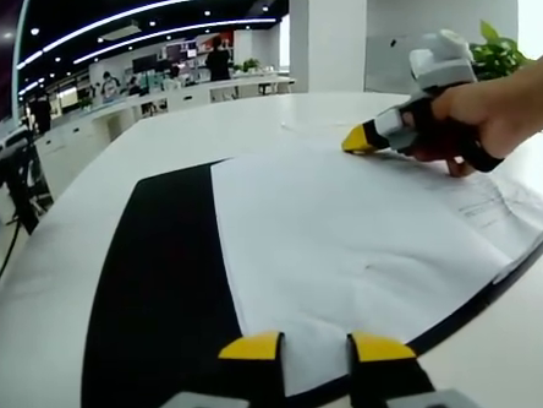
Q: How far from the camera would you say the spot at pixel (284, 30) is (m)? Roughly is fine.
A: roughly 5.66 m
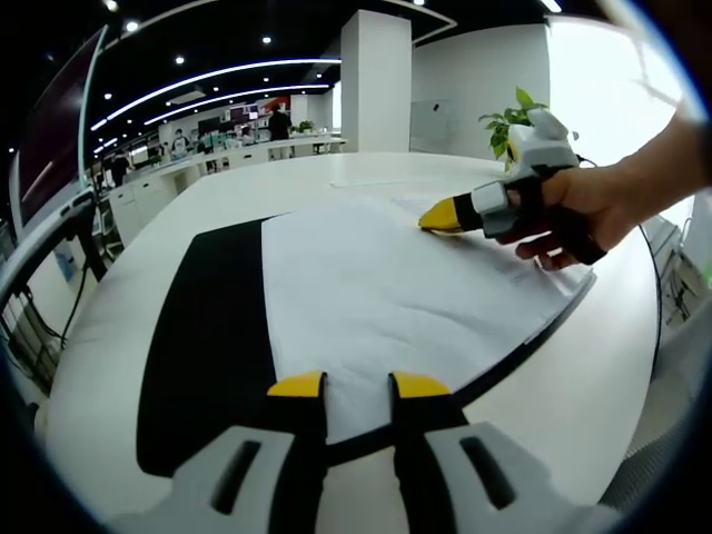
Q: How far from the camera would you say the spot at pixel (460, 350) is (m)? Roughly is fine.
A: roughly 0.13 m
